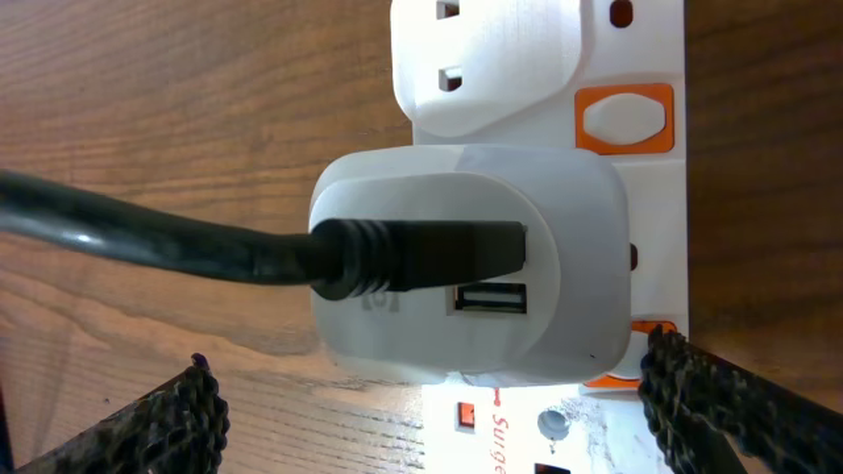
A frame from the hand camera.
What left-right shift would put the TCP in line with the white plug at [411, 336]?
Left: 0.1 cm
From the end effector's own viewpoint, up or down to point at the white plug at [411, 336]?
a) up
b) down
a)
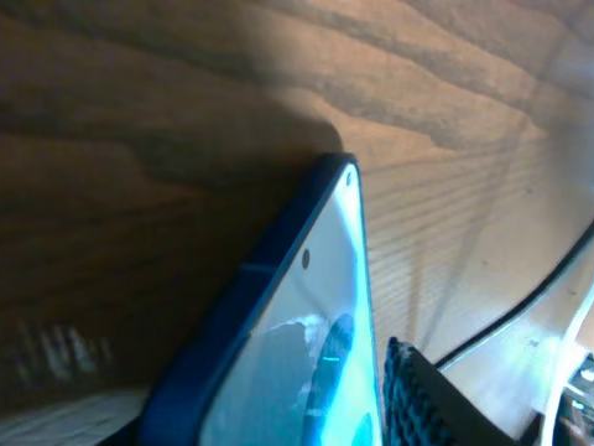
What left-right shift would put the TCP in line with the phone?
Left: 0.7 cm
